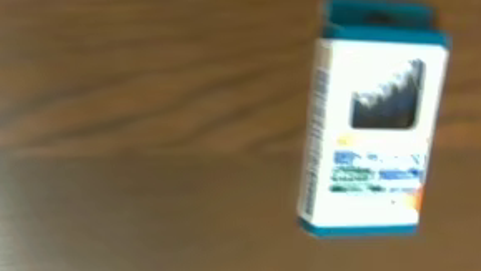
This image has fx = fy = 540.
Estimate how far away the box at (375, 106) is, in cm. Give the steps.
Actual size ~ 14.9 cm
Edge pixels: (360, 234), (388, 1)
Size in pixels = sqrt((388 - 360)**2 + (234 - 1)**2) = 235 px
Depth = focal length * actual size / size in pixels = 540 * 14.9 / 235 = 34.2 cm
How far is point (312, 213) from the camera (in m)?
0.342
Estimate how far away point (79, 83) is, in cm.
30.9
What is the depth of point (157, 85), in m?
0.319
